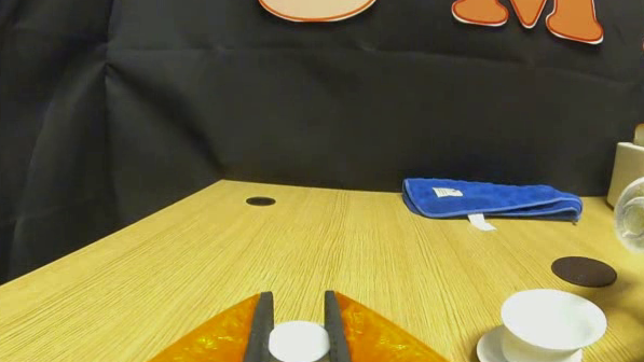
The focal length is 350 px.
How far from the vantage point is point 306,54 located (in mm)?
655

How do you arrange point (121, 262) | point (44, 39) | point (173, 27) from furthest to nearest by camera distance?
1. point (173, 27)
2. point (44, 39)
3. point (121, 262)

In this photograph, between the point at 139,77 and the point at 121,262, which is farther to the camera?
the point at 139,77

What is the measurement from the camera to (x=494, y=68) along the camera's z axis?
0.61 m

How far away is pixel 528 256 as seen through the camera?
0.43 meters

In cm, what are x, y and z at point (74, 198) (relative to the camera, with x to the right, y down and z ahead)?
(-49.3, 5.3, 56.6)

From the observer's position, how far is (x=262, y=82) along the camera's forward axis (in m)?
0.68

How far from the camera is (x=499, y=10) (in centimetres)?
56.4

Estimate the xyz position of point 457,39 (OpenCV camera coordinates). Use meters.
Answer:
(0.284, -0.320, 0.610)

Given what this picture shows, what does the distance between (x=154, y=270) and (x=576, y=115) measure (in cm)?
82.8

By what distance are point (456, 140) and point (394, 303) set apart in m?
0.47

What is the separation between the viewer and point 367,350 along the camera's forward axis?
104 millimetres

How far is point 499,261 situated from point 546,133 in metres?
0.39

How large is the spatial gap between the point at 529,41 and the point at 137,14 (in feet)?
2.79

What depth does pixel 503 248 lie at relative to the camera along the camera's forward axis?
0.48 metres

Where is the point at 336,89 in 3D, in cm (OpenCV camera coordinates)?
(3.0, -20.9, 67.8)

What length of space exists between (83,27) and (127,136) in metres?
0.30

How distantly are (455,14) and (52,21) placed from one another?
2.594 ft

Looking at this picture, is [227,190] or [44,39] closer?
[44,39]

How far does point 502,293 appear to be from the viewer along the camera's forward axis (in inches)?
13.62

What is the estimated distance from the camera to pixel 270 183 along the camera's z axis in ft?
2.54

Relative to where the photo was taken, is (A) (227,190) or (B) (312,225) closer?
(B) (312,225)

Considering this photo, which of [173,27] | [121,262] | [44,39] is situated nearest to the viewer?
[121,262]
